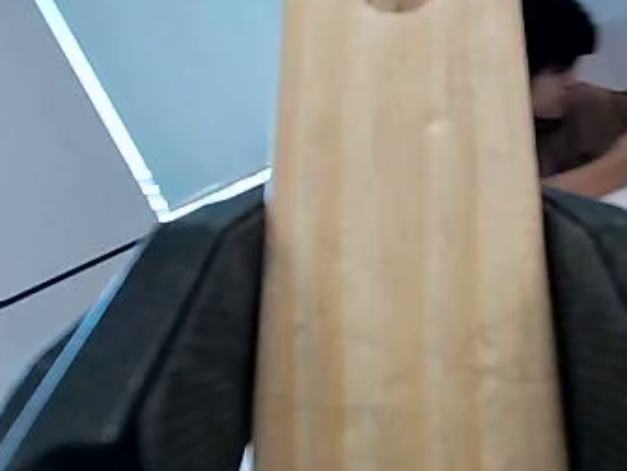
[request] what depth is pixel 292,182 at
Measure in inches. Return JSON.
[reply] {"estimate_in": 3.2}
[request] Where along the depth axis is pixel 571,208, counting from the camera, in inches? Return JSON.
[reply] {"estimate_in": 2.8}
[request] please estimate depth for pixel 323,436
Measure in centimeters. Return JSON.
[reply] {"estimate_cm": 7.4}
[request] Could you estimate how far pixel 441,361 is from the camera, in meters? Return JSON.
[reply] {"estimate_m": 0.071}
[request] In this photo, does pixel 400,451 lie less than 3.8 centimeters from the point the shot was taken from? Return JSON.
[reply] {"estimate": false}
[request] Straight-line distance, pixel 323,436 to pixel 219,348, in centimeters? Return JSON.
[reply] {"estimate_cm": 1.8}
